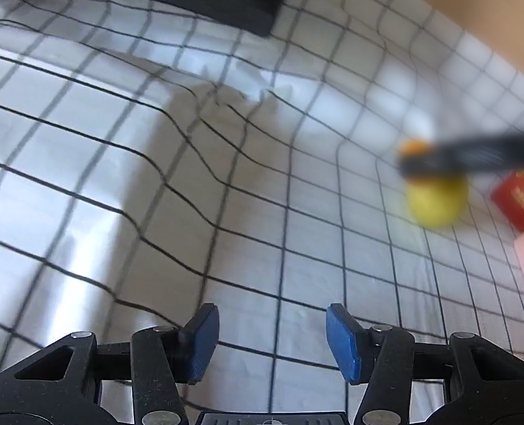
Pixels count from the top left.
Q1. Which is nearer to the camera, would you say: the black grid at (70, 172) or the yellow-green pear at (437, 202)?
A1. black grid

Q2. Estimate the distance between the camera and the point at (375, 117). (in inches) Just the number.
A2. 13.7

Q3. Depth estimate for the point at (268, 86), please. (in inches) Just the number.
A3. 13.0

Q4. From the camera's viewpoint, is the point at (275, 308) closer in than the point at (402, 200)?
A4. yes

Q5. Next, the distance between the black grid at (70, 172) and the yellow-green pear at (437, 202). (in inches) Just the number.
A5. 11.1

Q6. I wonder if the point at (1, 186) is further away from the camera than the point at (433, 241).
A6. no

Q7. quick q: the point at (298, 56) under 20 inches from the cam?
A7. yes

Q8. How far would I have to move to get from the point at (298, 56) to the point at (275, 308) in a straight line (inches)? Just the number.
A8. 9.6

